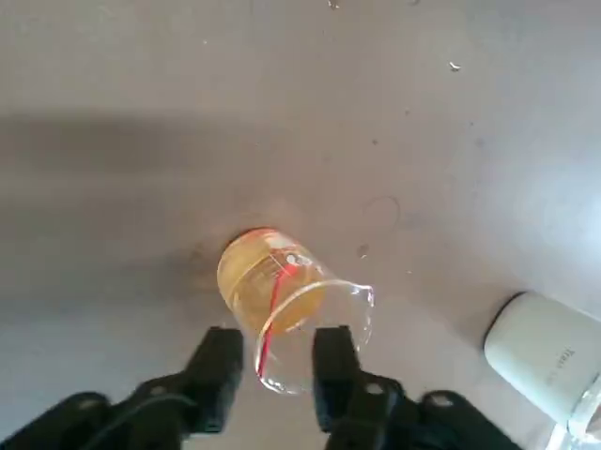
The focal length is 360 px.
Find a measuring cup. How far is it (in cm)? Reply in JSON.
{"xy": [280, 292], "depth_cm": 20.6}
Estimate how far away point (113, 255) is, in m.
0.235
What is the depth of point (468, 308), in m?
0.442
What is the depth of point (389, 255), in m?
0.348
